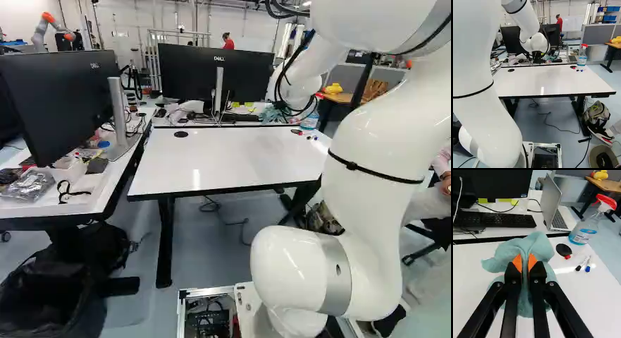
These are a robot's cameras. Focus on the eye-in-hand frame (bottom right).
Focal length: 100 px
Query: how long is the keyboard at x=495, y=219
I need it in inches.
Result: about 16.8 inches
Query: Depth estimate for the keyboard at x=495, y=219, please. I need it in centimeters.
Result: about 57.4 centimeters
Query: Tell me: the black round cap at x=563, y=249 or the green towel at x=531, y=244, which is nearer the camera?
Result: the green towel
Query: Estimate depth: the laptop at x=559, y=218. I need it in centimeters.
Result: about 69.0 centimeters
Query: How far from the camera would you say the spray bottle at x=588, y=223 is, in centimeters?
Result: about 48.7 centimeters
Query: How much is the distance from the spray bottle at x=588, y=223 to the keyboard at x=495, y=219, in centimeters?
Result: about 48.0 centimeters
